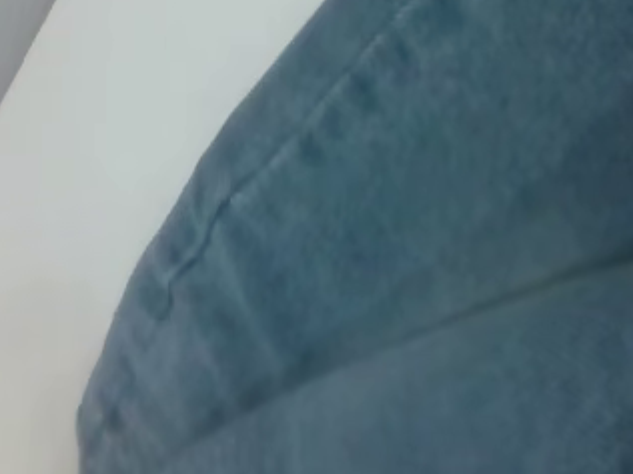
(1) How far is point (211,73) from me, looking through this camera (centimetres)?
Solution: 36.4 centimetres
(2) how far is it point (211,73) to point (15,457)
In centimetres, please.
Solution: 37.0 centimetres
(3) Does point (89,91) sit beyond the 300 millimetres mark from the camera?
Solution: Yes
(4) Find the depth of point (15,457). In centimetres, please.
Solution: 66.8 centimetres
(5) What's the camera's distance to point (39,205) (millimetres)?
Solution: 528 millimetres
